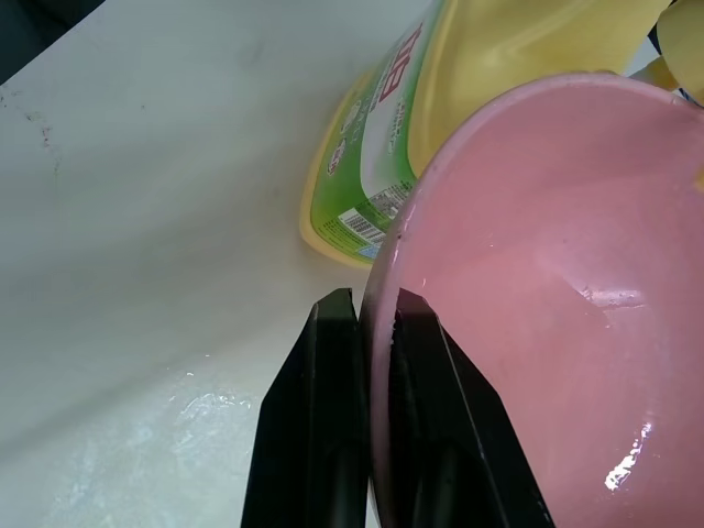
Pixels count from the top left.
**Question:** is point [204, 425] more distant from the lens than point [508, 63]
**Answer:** Yes.

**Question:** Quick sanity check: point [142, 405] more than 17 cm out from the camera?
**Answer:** Yes.

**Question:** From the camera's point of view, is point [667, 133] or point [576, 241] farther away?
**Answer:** Point [576, 241].

